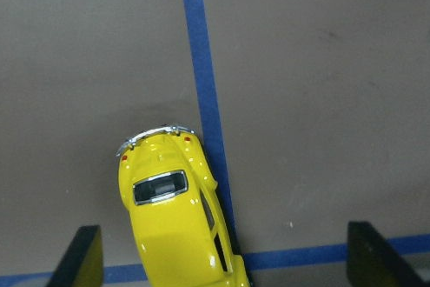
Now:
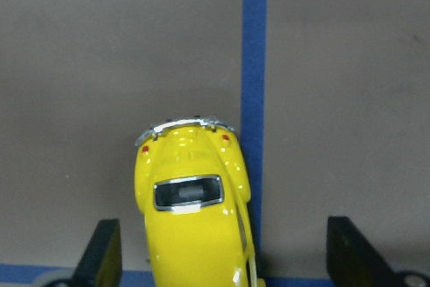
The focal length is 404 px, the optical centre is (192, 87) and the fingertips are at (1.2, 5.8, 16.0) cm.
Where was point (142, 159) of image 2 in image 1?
[122, 166]
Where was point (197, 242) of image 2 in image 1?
[172, 228]
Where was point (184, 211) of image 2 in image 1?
[158, 203]
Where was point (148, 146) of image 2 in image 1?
[126, 155]
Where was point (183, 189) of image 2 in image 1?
[157, 185]
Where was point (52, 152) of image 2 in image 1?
[52, 172]
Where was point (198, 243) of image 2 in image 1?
[172, 228]
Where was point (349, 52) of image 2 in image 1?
[280, 55]
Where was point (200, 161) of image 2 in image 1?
[168, 160]
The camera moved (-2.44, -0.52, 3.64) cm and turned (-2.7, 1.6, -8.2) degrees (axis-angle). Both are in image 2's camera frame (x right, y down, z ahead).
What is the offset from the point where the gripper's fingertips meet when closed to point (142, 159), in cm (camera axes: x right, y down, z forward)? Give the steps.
Match in image 1: (122, 166)
Lens distortion: small
Corrected for the turn = (122, 166) rotated by (2.7, -1.6, 8.2) degrees = (102, 135)
Shift in x = 102 - 142 = -40 px
Pixels from centre = 102 - 192 = -90 px
Depth = (focal length * move right - pixels from centre * move ahead) / shift = (404 * (-2.44) - (-90) * 3.64) / (-40) = (-985.76 - (-327.6)) / (-40) = -658.16 / (-40) = 16.5 cm
Right of the camera = (x - centre x) * depth / focal length = (142 - 192) * 16.5 / 404 = -2.0 cm
Down from the camera = (y - centre y) * depth / focal length = (159 - 87) * 16.5 / 404 = 2.9 cm
From the fingertips = (right, down, depth) - fingertips = (-2.0, 2.9, 16.5) - (1.2, 5.8, 16.0) = (-3.2, -2.9, 0.5) cm
Would closing now pinch that exact spot? no
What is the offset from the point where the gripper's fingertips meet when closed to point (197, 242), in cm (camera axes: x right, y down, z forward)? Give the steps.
Match in image 1: (172, 228)
Lens distortion: small
Corrected for the turn = (172, 228) rotated by (2.7, -1.6, 8.2) degrees = (143, 202)
Shift in x = 143 - 197 = -54 px
Pixels from centre = 143 - 192 = -49 px
Depth = (focal length * move right - pixels from centre * move ahead) / shift = (404 * (-2.44) - (-49) * 3.64) / (-54) = (-985.76 - (-178.36)) / (-54) = -807.4 / (-54) = 15.0 cm
Right of the camera = (x - centre x) * depth / focal length = (197 - 192) * 15.0 / 404 = 0.2 cm
Down from the camera = (y - centre y) * depth / focal length = (242 - 87) * 15.0 / 404 = 5.8 cm
From the fingertips = (right, down, depth) - fingertips = (0.2, 5.8, 15.0) - (1.2, 5.8, 16.0) = (-1.0, 0.0, -1.0) cm
Would closing now pinch that exact spot? yes
